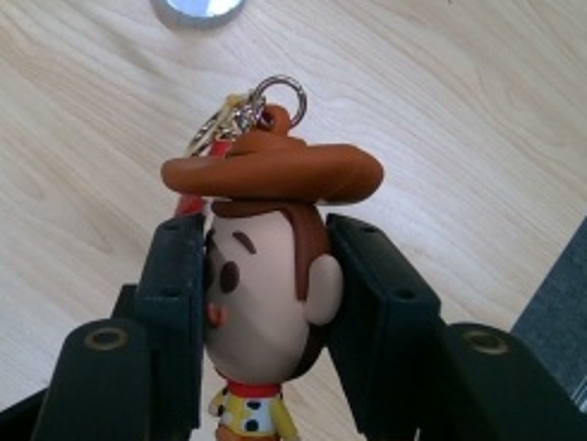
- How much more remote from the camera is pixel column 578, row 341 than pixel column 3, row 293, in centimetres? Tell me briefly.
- 84.1 centimeters more distance.
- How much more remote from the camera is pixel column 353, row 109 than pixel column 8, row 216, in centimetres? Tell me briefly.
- 5.7 centimeters more distance.
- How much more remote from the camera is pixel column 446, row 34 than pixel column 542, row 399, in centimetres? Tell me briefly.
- 28.4 centimeters more distance.
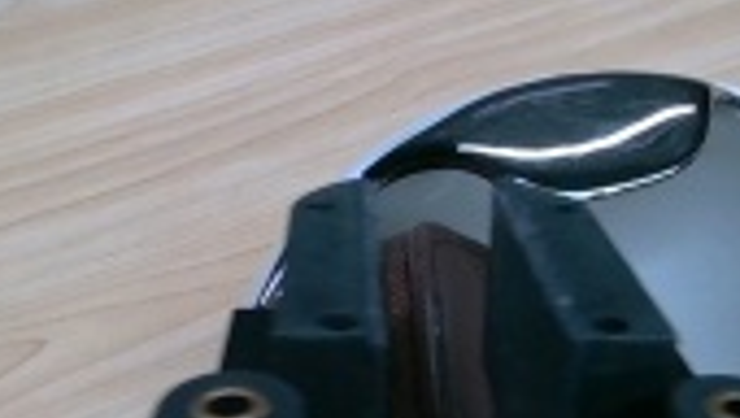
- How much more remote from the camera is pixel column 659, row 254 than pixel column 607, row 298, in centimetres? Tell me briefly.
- 11.6 centimeters more distance.
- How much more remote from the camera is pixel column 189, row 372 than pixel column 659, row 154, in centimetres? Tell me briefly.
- 11.2 centimeters more distance.
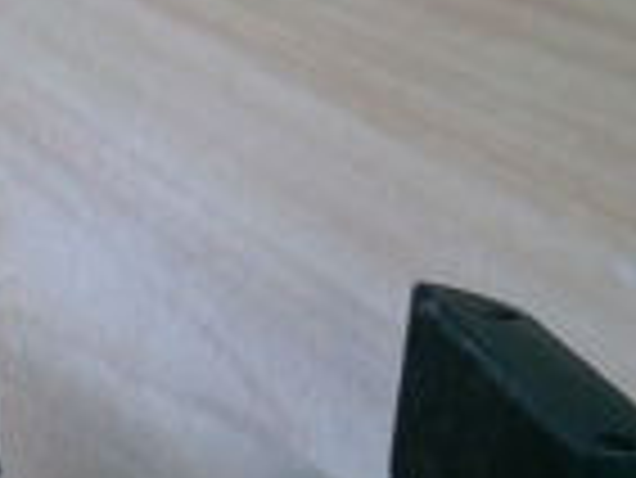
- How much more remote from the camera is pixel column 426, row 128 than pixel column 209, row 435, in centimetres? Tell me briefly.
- 3.2 centimeters more distance.
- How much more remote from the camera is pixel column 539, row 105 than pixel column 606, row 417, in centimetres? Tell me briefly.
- 8.0 centimeters more distance.
